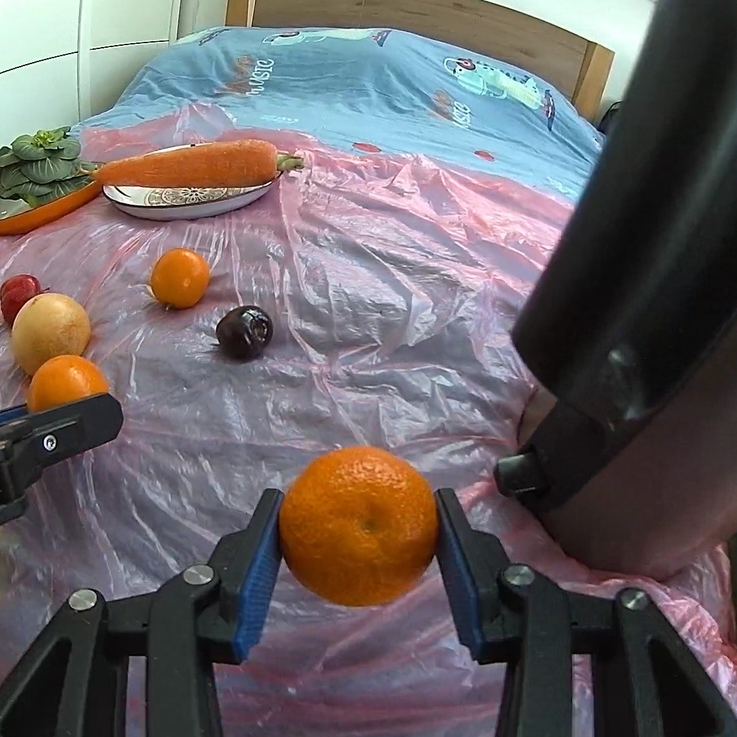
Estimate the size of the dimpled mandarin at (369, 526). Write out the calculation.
Real size ≈ 4.2 cm
Opposite edges: (278, 526), (438, 526)
Size in pixels = 438 - 278 = 160 px
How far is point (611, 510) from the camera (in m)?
0.142
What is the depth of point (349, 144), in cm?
48.9
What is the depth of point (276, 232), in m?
0.284
